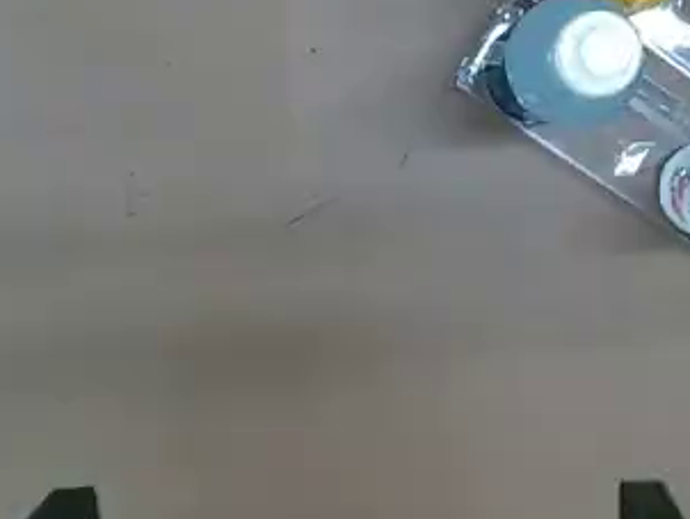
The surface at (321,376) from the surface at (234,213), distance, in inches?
Just about 5.2 inches.
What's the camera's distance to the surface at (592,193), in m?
It's about 0.620 meters away.
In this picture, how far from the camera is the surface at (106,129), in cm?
63.4 centimeters.
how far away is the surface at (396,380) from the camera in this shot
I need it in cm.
It's roughly 65.2 centimeters from the lens.
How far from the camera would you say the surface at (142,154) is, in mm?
About 635 millimeters.
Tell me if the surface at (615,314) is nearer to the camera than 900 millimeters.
Yep
